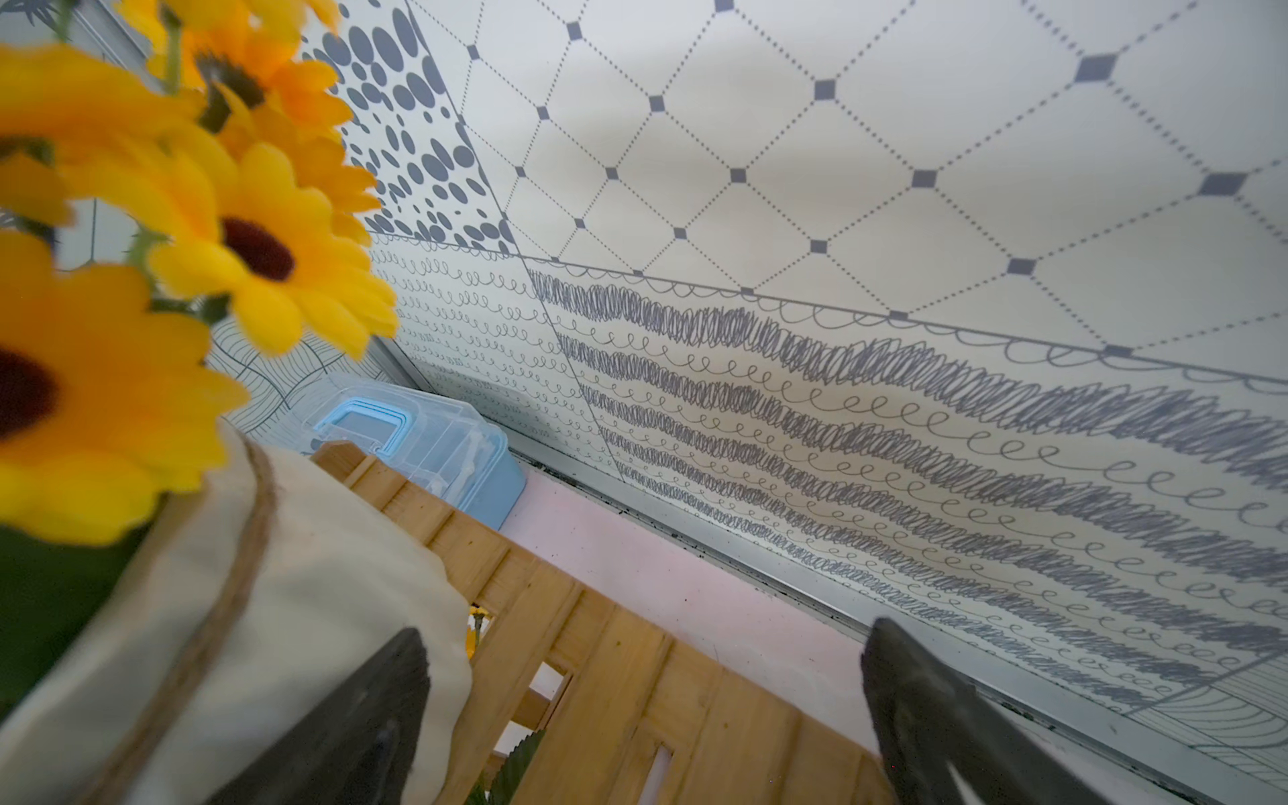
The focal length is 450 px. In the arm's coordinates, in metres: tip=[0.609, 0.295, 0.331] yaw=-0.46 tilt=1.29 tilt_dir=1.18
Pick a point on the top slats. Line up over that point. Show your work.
Top slats: pixel (628, 663)
Where the gripper would land: (663, 692)
Gap right in the picture ≈ -0.009 m
Gap up in the picture ≈ 0.007 m
Picture right, in the arm's axes = (cos(yaw), sin(yaw)) = (cos(-0.46), sin(-0.46)) = (0.896, -0.444)
Picture up, in the arm's axes = (-sin(yaw), cos(yaw)) = (0.444, 0.896)
Move = gap right × picture right + gap up × picture up = -0.009 × (0.896, -0.444) + 0.007 × (0.444, 0.896) = (-0.005, 0.010) m
Target = tip + move = (0.609, 0.295) + (-0.005, 0.010) = (0.604, 0.305) m
Distance to move = √((-0.005)² + 0.010²) = 0.011 m
Lined up already (within 0.02 m)? 0.011 < 0.02, so yes
